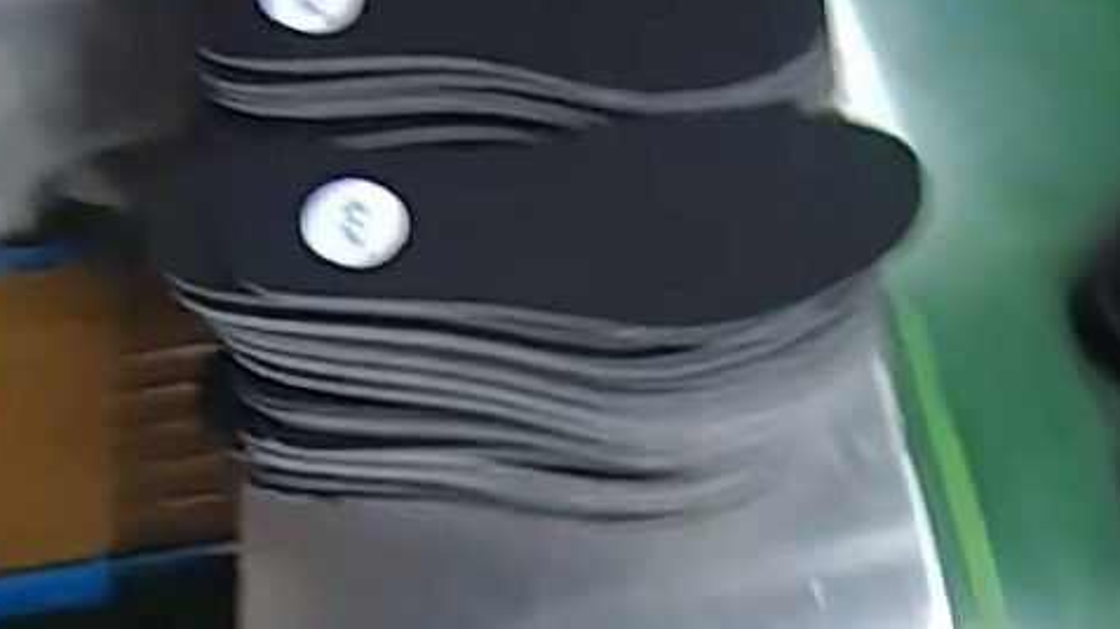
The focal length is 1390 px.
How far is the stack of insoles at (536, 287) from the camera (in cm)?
45.8
